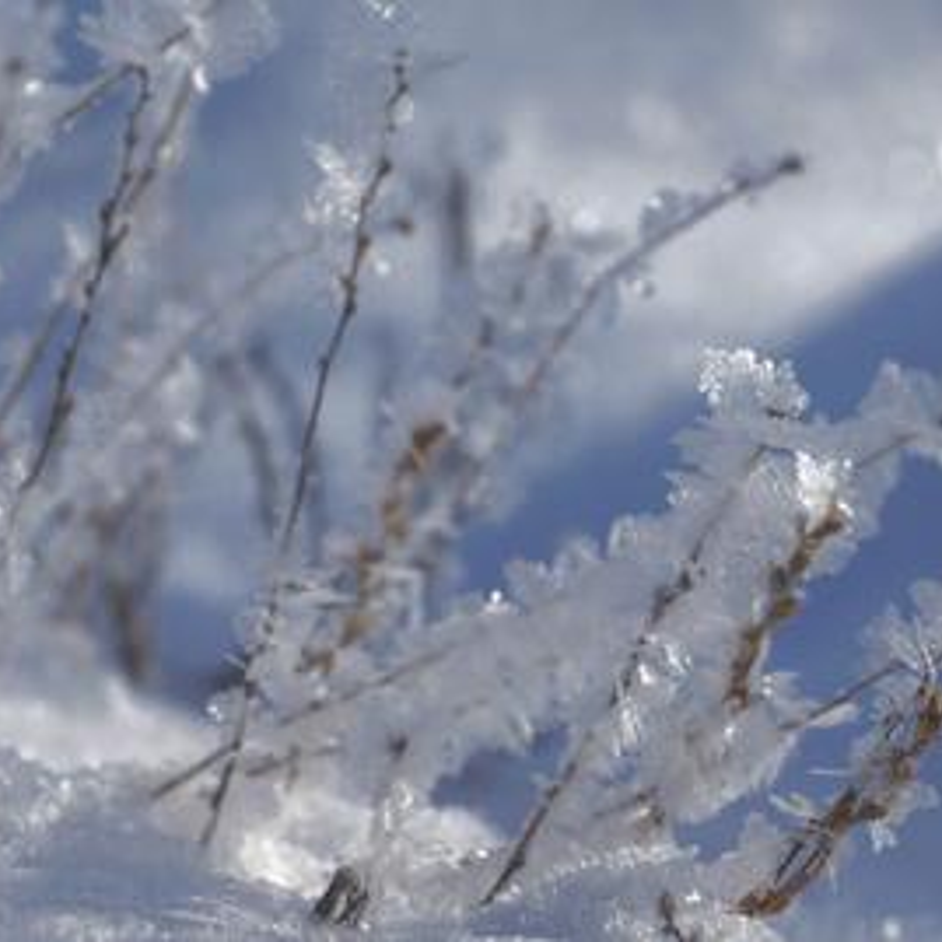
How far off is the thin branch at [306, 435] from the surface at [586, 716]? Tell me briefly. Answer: The straight-line distance between the surface at [586, 716] and the thin branch at [306, 435] is 6.5cm.
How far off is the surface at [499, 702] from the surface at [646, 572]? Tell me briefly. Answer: The straight-line distance between the surface at [646, 572] and the surface at [499, 702] is 3.4cm.
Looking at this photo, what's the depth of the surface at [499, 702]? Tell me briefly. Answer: Along the camera's viewing axis, the surface at [499, 702] is 40.5cm out.
